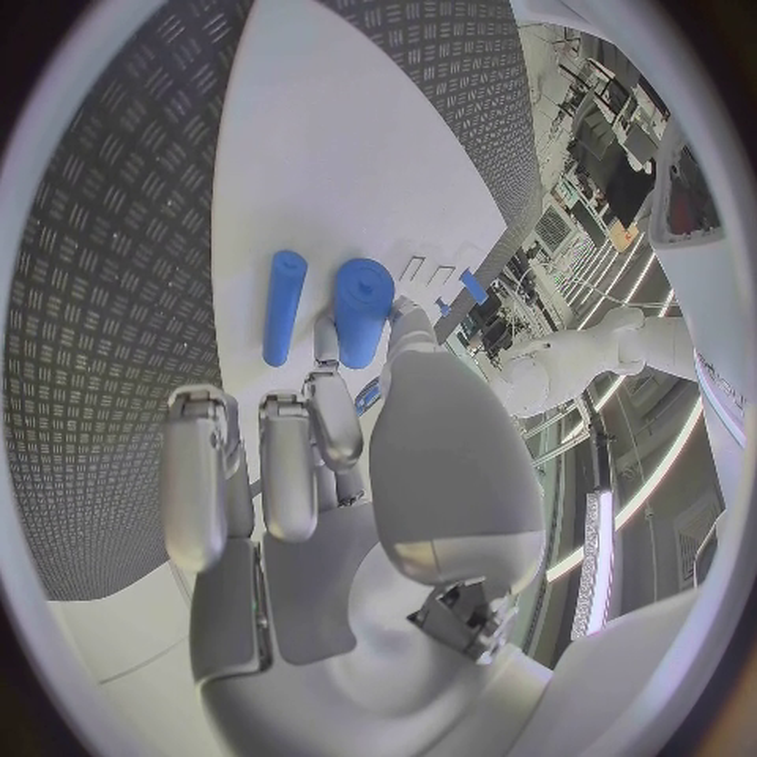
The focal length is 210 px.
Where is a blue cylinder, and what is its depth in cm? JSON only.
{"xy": [287, 268], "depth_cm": 7.3}
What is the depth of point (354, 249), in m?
0.109
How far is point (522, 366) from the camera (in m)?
0.323
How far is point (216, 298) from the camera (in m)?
0.072
